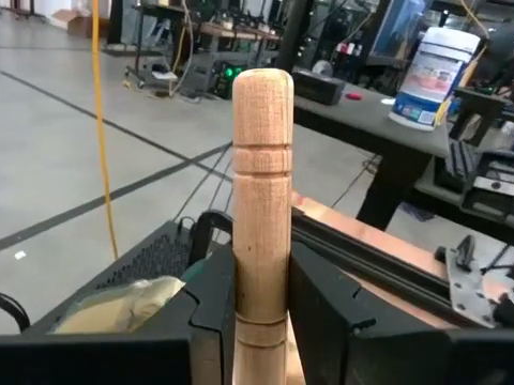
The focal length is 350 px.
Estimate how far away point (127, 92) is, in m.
4.02
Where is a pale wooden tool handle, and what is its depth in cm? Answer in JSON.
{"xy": [261, 86], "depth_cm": 8.8}
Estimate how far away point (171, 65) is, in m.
4.52
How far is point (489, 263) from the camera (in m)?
0.61
